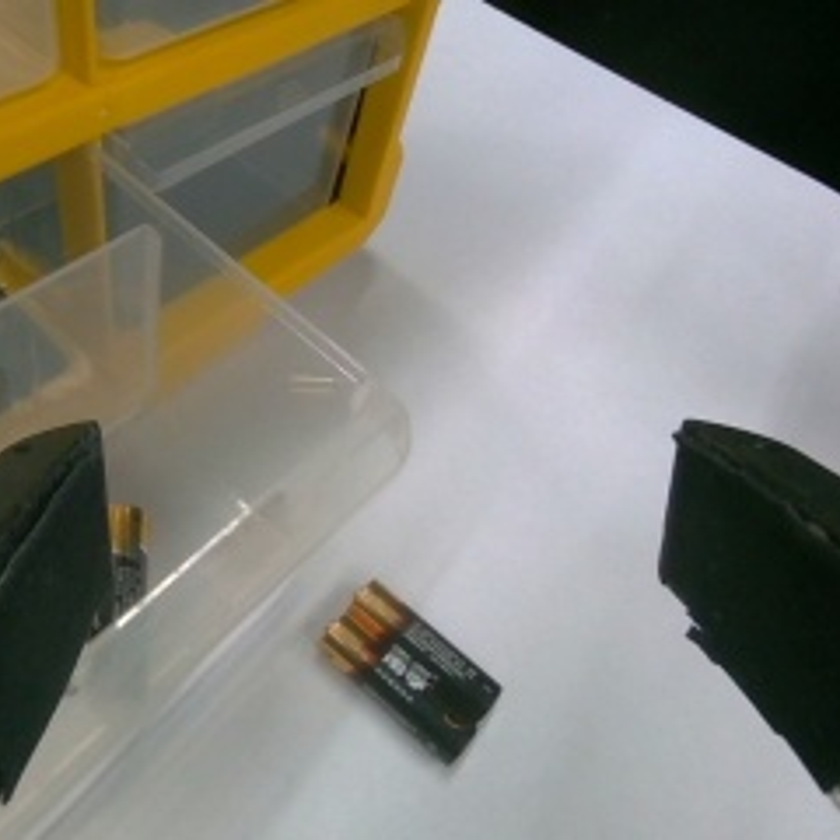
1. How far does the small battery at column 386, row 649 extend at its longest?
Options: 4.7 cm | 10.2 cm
4.7 cm
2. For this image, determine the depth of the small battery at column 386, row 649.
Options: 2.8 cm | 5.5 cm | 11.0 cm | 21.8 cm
21.8 cm
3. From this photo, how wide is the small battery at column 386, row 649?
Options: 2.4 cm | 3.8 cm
2.4 cm
